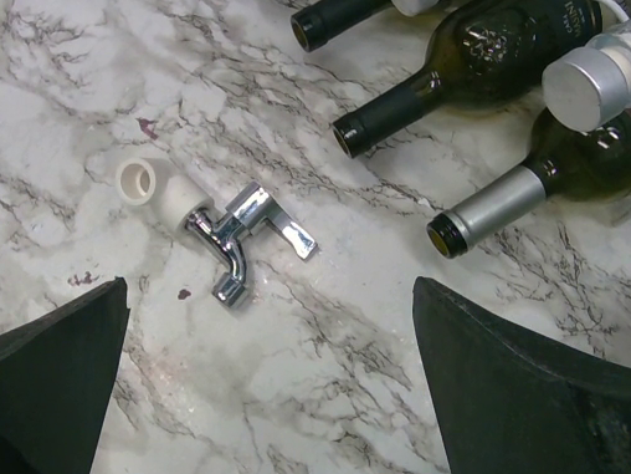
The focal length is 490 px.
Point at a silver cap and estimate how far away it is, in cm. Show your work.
Pixel: (585, 86)
Opposite edges: (564, 57), (606, 122)
Apparent size = √((606 − 564)² + (122 − 57)²) = 77 px
True size ≈ 3.1 cm
Distance from the camera = focal length × true size / apparent size = 490 × 3.1 / 77 = 19.7 cm
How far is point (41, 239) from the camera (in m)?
0.388
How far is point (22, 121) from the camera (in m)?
0.427
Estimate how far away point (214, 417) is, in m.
0.329
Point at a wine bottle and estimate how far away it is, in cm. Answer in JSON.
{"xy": [601, 164], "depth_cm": 28.2}
